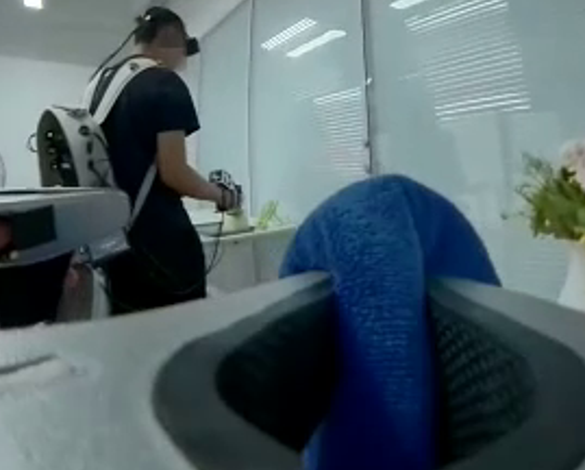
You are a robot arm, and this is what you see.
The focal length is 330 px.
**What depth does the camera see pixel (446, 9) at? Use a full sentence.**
Pixel (446, 9) is at a depth of 877mm.

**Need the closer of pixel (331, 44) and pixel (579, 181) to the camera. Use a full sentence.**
Between pixel (331, 44) and pixel (579, 181), the one that comes first in depth is pixel (579, 181).

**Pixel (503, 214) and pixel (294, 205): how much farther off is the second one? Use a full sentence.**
Pixel (294, 205) sits deeper in the scene than pixel (503, 214), by 943mm.

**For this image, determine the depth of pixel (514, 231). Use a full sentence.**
The estimated depth of pixel (514, 231) from the camera is 884mm.

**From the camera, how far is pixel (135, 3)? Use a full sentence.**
Pixel (135, 3) is at a depth of 3654mm.

